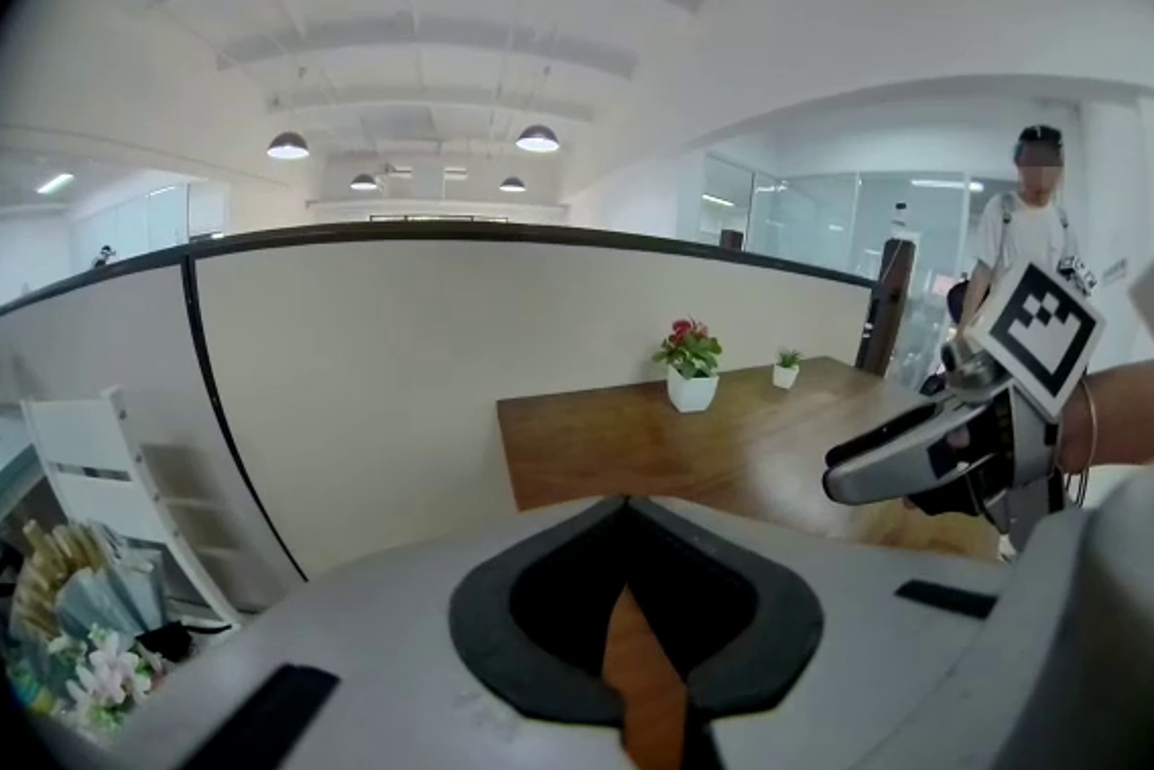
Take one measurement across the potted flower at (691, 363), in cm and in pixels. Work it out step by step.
Real span: about 14.6 cm
Edges: (674, 324), (709, 404)
Span in pixels = sqrt((709 - 674)^2 + (404 - 324)^2) = 87 px
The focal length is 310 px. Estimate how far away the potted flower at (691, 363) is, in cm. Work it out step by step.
Distance from the camera = focal length * real span / span in pixels = 310 * 14.6 / 87 = 52.0 cm
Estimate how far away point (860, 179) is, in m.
2.806
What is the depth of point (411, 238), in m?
0.369
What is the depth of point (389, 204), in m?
4.291
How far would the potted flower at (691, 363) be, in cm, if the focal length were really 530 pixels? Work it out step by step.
Distance from the camera = focal length * real span / span in pixels = 530 * 14.6 / 87 = 88.9 cm
